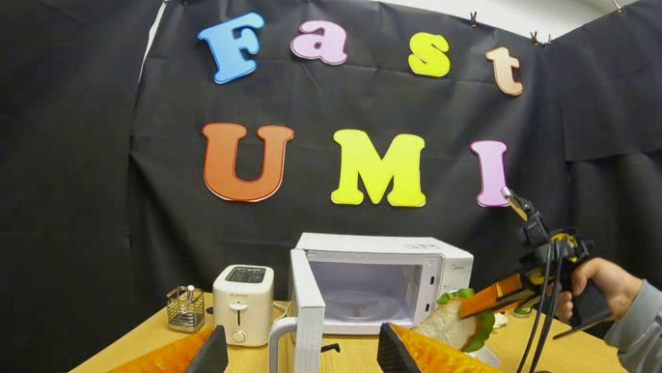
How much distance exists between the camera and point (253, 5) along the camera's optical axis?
3.402ft

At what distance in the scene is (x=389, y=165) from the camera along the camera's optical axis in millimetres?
1053

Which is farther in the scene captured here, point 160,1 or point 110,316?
point 160,1

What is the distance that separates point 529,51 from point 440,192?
0.978 metres

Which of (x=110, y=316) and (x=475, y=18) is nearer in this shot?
(x=110, y=316)

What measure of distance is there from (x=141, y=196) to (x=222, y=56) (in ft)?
2.107

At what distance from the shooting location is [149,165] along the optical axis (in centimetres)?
88.6

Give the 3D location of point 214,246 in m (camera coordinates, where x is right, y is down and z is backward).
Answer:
(-0.373, 0.219, -0.924)

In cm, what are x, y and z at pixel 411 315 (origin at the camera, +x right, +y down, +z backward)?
(18.9, 33.1, -63.3)

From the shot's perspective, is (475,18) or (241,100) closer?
(241,100)

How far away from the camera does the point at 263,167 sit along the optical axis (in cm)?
99.1

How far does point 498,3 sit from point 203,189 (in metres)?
1.800

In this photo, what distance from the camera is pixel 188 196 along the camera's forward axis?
0.921 meters

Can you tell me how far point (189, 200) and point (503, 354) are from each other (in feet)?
3.280

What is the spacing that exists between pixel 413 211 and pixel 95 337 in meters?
1.165

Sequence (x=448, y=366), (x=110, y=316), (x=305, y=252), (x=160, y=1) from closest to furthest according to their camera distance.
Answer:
(x=448, y=366) → (x=305, y=252) → (x=110, y=316) → (x=160, y=1)

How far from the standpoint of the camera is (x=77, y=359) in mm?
533

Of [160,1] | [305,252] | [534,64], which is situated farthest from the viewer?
[534,64]

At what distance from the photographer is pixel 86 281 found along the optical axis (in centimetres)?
64.6

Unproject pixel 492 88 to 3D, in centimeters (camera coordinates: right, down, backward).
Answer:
(67.6, -46.5, -110.2)

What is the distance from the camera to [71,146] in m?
0.632

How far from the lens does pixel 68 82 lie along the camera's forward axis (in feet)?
1.953

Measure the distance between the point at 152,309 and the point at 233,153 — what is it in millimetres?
687
